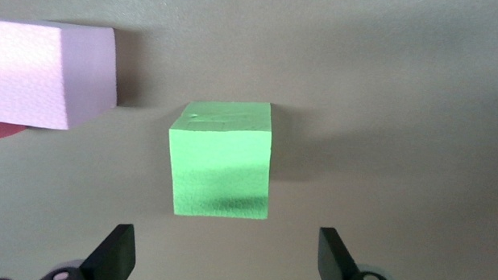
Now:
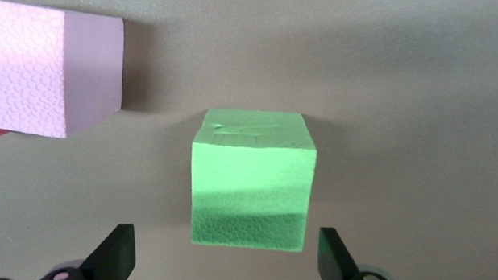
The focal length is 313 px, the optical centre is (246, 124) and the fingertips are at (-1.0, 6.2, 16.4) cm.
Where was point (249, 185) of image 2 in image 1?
[218, 163]
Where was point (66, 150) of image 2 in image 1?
[72, 143]
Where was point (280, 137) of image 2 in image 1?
[244, 122]
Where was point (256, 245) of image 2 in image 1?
[228, 214]
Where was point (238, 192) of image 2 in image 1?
[209, 170]
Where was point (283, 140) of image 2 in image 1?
[245, 124]
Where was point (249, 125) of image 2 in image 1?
[221, 114]
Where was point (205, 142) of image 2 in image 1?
[180, 129]
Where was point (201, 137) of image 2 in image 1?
[178, 124]
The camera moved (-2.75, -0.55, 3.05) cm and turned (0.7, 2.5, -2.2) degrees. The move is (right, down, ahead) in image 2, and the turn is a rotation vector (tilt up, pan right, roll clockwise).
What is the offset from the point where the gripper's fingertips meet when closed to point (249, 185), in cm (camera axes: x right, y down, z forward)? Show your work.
Match in image 1: (218, 163)
Lens distortion: small
Without the rotation = (218, 163) rotated by (-0.7, -2.5, 2.2) degrees = (203, 166)
Parallax in x = 203 − 249 = -46 px
Pixels from centre = 203 − 246 = -43 px
Depth = (focal length × move right − pixels from centre × move ahead) ÷ parallax = (313 × (-2.75) − (-43) × 3.05) ÷ (-46) = (-860.75 − (-131.15)) ÷ (-46) = -729.6 ÷ (-46) = 15.9 cm
Right of the camera = (x − centre x) × depth ÷ focal length = (249 − 246) × 15.9 ÷ 313 = 0.2 cm
Down from the camera = (y − centre y) × depth ÷ focal length = (185 − 124) × 15.9 ÷ 313 = 3.1 cm
Offset = (right, down, depth) − fingertips = (0.2, 3.1, 15.9) − (-1.0, 6.2, 16.4) = (1.2, -3.1, -0.5) cm
Between the fingers? no
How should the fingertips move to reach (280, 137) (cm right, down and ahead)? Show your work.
Match in image 1: (244, 122)
Lens distortion: small
Without the rotation = (244, 122) rotated by (-0.7, -2.5, 2.2) degrees = (230, 125)
Parallax in x = 230 − 280 = -50 px
Pixels from centre = 230 − 246 = -16 px
Depth = (focal length × move right − pixels from centre × move ahead) ÷ parallax = (313 × (-2.75) − (-16) × 3.05) ÷ (-50) = (-860.75 − (-48.8)) ÷ (-50) = -811.95 ÷ (-50) = 16.2 cm
Right of the camera = (x − centre x) × depth ÷ focal length = (280 − 246) × 16.2 ÷ 313 = 1.8 cm
Down from the camera = (y − centre y) × depth ÷ focal length = (137 − 124) × 16.2 ÷ 313 = 0.7 cm
Offset = (right, down, depth) − fingertips = (1.8, 0.7, 16.2) − (-1.0, 6.2, 16.4) = (2.8, -5.5, -0.2) cm
Between the fingers? no
